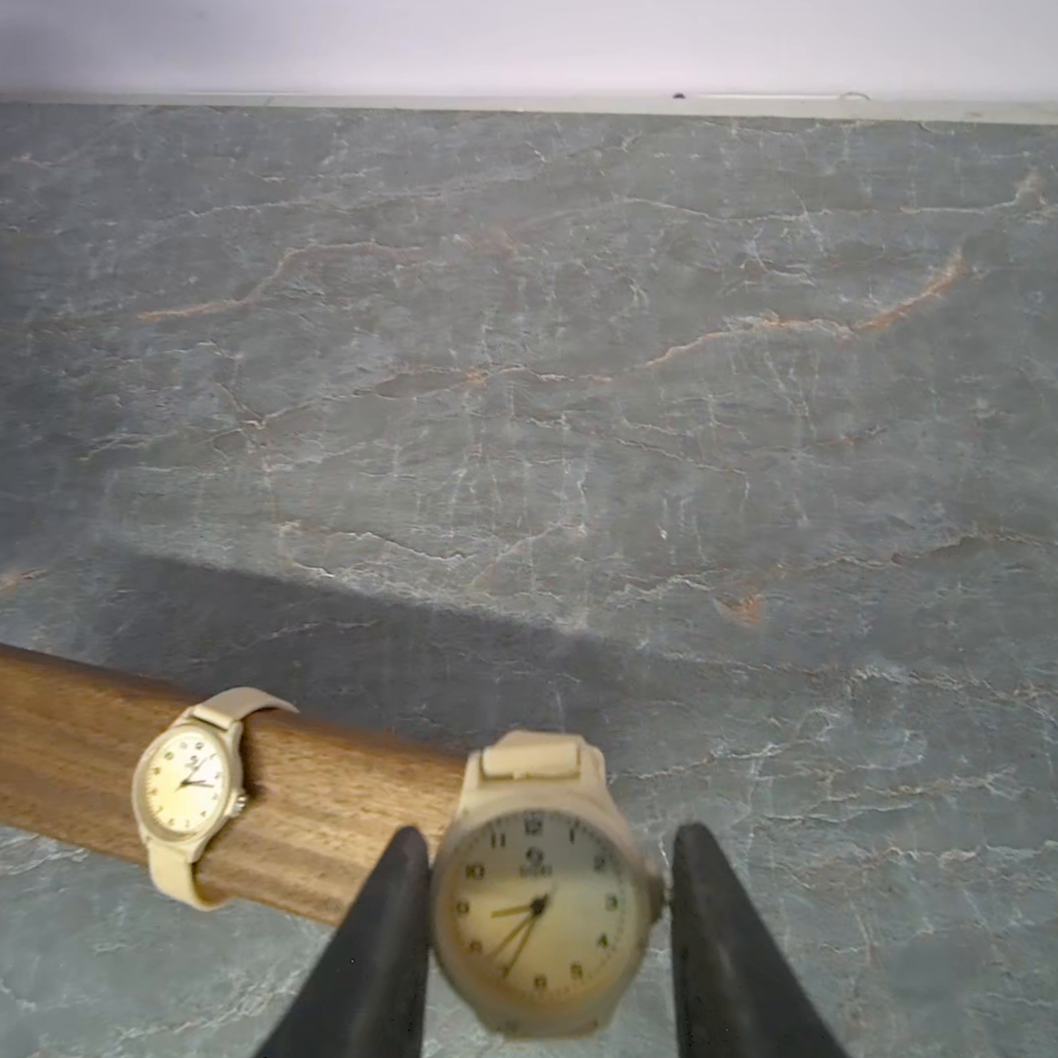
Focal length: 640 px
I'm curious how wide the watch located at (546, 896) is.
(1) 0.03 meters (2) 0.05 meters
(1)
How far back from the lens is the long brown wooden stand located at (4, 732)?
(1) 0.14 meters (2) 0.34 meters (3) 0.09 meters (4) 0.21 meters
(4)
From the camera, how far is the watch located at (546, 896)?
(1) 0.12 meters (2) 0.08 meters
(2)
